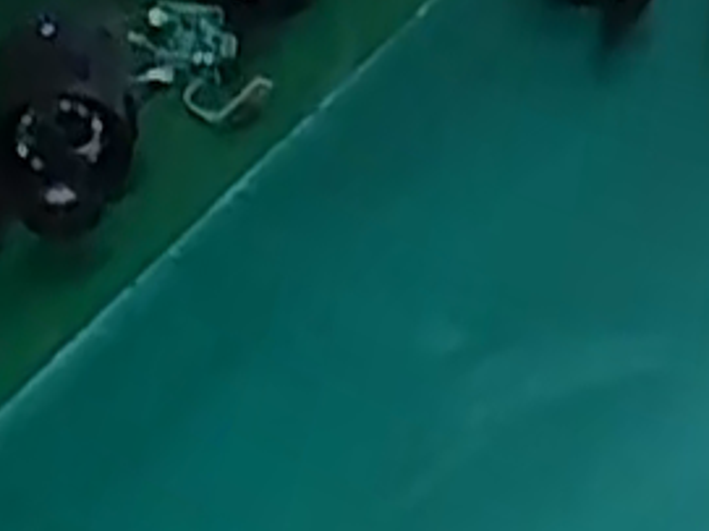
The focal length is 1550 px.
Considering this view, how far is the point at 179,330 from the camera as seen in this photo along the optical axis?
0.57m

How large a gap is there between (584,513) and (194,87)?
331 millimetres

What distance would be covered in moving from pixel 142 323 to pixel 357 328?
78mm

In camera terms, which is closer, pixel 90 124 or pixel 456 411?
pixel 456 411

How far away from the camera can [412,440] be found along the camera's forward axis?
512 mm

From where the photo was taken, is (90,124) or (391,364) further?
(90,124)

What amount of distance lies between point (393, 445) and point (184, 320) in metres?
0.10

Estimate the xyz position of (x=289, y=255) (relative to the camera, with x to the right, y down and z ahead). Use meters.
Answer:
(-0.025, -0.004, 0.602)

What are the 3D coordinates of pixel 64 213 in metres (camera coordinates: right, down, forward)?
(-0.108, -0.020, 0.592)

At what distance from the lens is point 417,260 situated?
59.3 cm

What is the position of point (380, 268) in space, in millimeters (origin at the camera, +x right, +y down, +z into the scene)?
(10, 1, 590)

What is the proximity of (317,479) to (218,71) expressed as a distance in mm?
280

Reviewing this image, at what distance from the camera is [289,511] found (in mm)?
496

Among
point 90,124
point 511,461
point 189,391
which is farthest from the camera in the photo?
point 90,124

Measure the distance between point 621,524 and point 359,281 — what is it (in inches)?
6.25

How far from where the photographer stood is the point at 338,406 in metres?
0.53

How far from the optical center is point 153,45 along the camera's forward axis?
736 mm

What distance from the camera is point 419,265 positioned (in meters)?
0.59

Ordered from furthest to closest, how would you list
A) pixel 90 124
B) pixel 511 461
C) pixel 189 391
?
1. pixel 90 124
2. pixel 189 391
3. pixel 511 461

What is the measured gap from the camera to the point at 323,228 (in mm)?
620

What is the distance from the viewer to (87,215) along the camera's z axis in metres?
0.60

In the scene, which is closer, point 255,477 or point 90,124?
point 255,477
